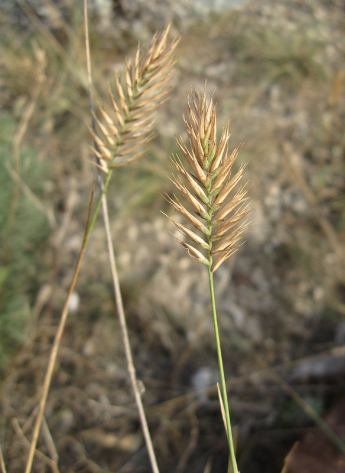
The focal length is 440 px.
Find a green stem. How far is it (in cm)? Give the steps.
Location: (99, 204)
Edge pixels: (85, 245), (110, 168)
Apparent span = sqrt((110 - 85)**2 + (245 - 168)**2) = 81 px
Real span ~ 2.0 cm
Depth = focal length * real span / apparent span = 440 * 2.0 / 81 = 10.9 cm
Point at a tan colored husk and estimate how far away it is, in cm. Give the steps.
Location: (209, 187)
Edge pixels: (195, 91), (218, 266)
Apparent span = sqrt((218 - 195)**2 + (266 - 91)**2) = 177 px
Real span ~ 3.9 cm
Depth = focal length * real span / apparent span = 440 * 3.9 / 177 = 9.7 cm
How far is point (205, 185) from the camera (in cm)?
9.6
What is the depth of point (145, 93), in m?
0.114
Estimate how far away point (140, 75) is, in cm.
10.9
